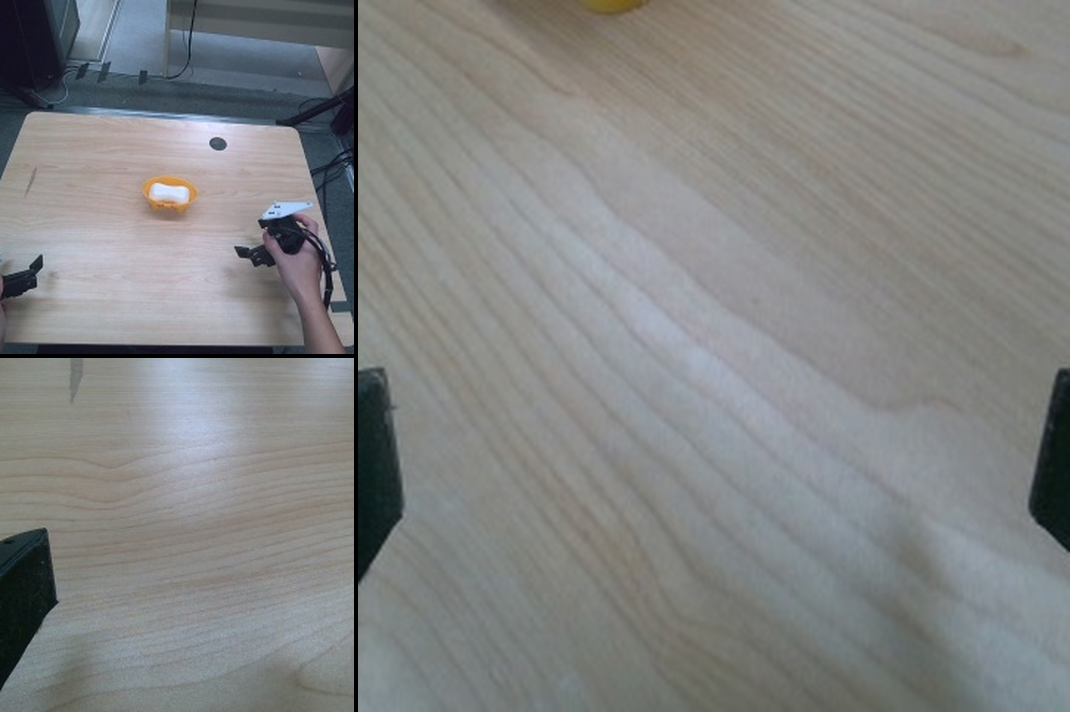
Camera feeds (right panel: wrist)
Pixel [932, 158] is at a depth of 17.4 centimeters.
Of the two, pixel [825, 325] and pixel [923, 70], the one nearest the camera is pixel [825, 325].
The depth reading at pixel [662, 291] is 16.2 centimeters.
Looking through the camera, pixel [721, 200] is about 17.2 centimeters away.
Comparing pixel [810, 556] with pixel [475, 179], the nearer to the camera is pixel [810, 556].
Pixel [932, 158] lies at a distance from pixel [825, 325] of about 5.7 centimeters.
